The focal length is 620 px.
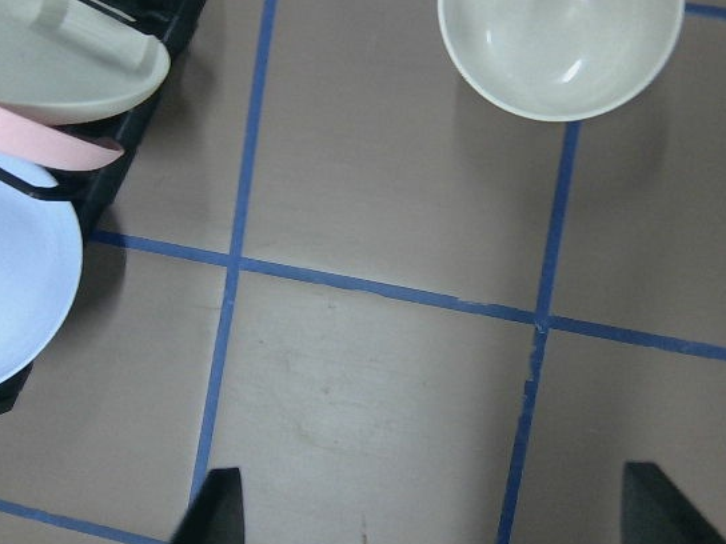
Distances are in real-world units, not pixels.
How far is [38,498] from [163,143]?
0.312 m

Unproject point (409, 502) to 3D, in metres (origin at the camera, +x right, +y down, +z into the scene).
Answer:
(0.036, 0.179, 0.484)

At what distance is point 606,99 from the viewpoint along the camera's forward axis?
39.6 cm

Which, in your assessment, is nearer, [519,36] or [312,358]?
[519,36]

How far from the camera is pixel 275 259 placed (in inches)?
19.22

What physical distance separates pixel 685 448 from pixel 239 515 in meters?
0.413

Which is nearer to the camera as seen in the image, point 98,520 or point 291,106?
point 291,106

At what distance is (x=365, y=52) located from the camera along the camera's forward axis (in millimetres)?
470

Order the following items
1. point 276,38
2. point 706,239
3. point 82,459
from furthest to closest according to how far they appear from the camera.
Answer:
point 82,459, point 276,38, point 706,239

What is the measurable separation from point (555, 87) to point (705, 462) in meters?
0.296

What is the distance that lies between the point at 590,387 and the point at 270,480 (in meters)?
0.259

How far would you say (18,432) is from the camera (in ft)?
1.720

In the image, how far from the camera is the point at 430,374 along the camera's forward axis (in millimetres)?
476

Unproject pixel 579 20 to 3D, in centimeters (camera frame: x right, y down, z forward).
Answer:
(15.6, -18.2, 43.8)

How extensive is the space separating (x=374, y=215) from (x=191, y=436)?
0.758ft

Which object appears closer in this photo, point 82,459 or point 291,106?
point 291,106

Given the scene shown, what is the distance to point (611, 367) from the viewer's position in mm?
457

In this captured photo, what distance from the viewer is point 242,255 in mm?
492

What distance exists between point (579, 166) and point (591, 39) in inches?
3.54

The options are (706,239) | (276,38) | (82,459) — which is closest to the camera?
(706,239)

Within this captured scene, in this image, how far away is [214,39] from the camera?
485mm

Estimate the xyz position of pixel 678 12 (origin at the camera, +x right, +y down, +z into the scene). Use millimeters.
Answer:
(195, -160, 373)

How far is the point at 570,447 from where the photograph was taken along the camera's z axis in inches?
18.28
